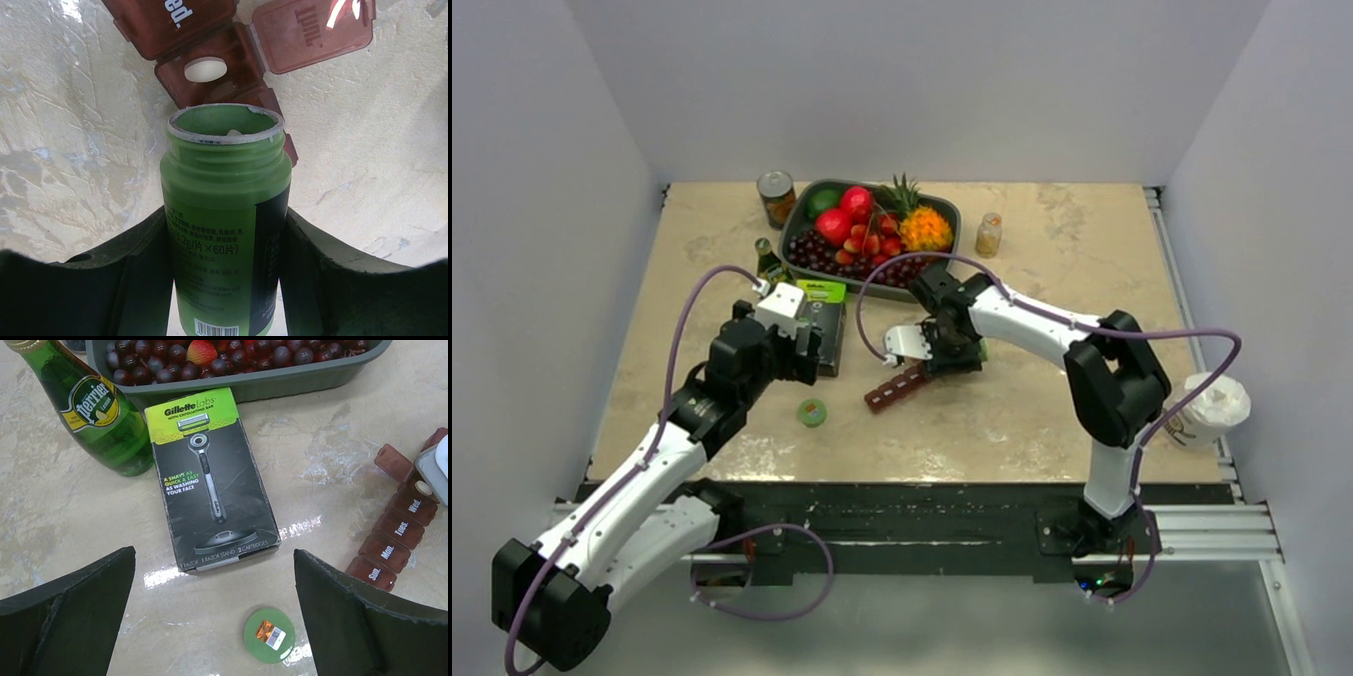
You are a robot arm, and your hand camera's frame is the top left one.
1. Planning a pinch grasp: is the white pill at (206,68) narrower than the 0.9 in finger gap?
Yes.
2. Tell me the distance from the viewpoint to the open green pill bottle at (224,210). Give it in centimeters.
8.6 cm.
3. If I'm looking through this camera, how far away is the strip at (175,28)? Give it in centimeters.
9.4 cm.
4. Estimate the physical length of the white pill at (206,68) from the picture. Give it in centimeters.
1.8 cm.
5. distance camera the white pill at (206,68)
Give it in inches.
4.5 in.
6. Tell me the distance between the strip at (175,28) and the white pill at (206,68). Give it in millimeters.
23 mm.
